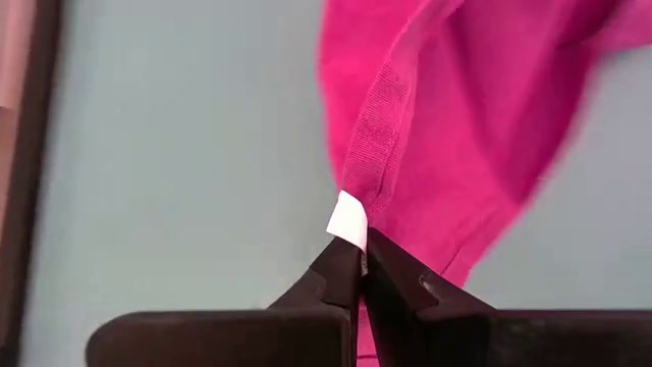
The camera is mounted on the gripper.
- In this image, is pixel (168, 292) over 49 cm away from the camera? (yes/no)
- no
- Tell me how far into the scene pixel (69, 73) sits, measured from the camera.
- 27.7 cm
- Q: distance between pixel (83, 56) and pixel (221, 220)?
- 18.7 cm
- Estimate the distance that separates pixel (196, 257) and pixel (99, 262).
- 7.8 cm
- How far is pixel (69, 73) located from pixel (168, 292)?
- 20.3 cm
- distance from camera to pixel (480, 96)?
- 23.4 cm
